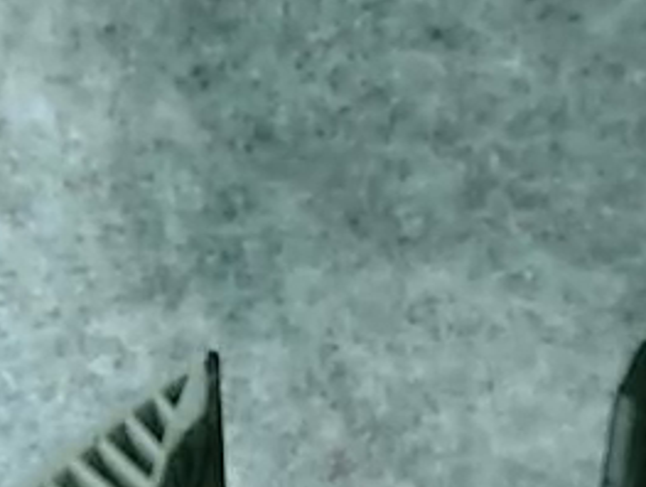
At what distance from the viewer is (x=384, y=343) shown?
130 mm

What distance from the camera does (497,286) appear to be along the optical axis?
12.7 cm

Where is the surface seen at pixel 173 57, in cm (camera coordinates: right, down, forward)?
(-1.6, -2.0, 11.7)

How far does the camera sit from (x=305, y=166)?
4.80 inches

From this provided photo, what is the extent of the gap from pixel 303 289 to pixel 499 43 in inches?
1.39

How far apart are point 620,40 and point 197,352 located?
0.059 meters

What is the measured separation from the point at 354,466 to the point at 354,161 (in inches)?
1.54

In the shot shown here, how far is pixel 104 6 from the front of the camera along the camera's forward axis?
11.5 cm

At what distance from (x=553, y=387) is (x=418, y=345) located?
17mm

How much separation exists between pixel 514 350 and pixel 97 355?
0.161ft

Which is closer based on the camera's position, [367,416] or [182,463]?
[182,463]

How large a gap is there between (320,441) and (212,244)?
0.093 ft

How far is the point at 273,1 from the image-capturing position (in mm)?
115

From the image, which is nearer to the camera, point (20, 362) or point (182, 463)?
point (182, 463)

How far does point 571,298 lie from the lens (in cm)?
12.7

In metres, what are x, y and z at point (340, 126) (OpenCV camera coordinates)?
(0.002, -0.013, 0.120)

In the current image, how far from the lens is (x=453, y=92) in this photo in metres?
0.119

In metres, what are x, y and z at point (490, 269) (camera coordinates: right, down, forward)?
(0.019, 0.003, 0.126)

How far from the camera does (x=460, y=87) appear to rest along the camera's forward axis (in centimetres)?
11.8

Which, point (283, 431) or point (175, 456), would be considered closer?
point (175, 456)

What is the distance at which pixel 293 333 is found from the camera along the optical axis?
12.9 centimetres
